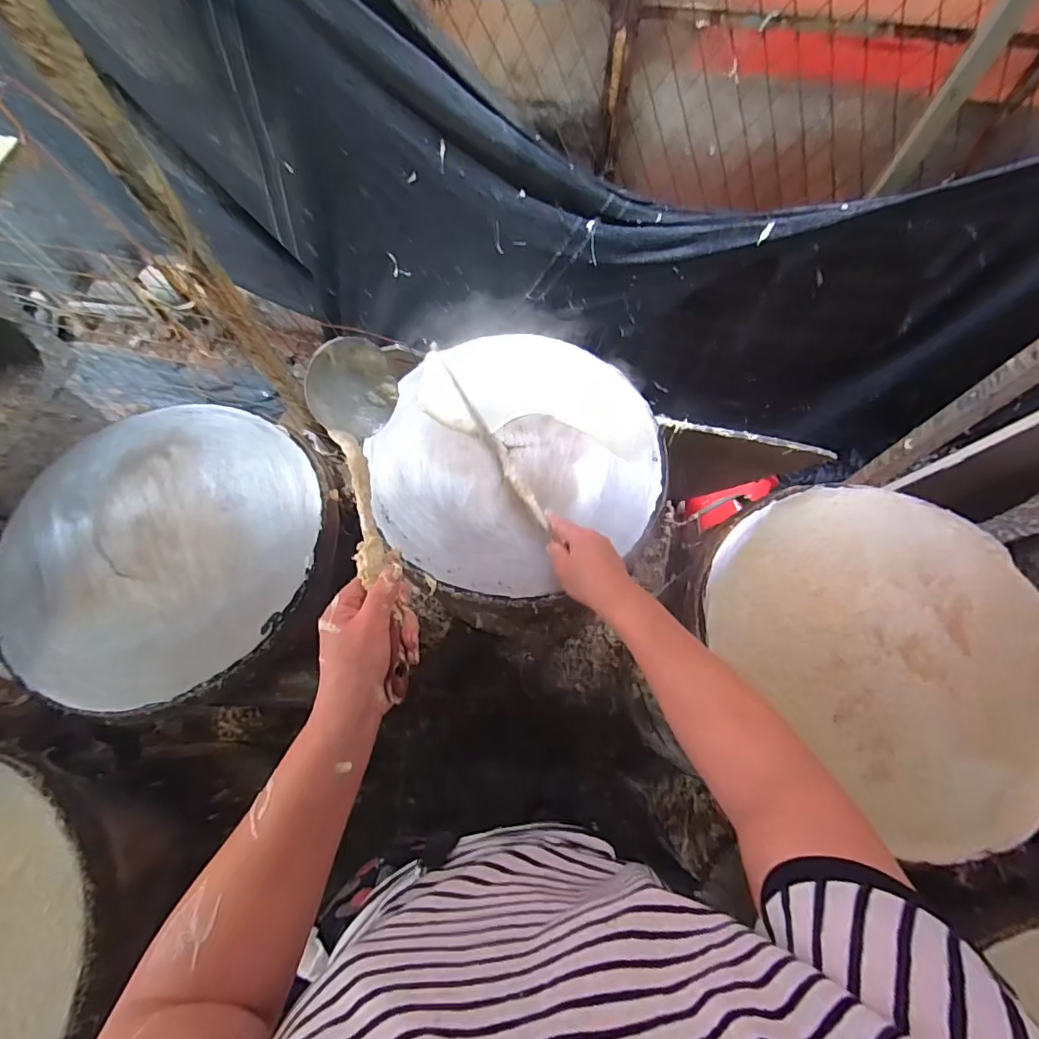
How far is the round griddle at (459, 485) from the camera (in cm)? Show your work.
Edge pixels: (368, 466), (663, 466)
True size ~ 37.0 cm
Size in the image = 663 - 368 = 295 px
Focal length ~ 490 px
Depth = focal length * true size / size in the image = 490 * 37.0 / 295 = 61.5 cm
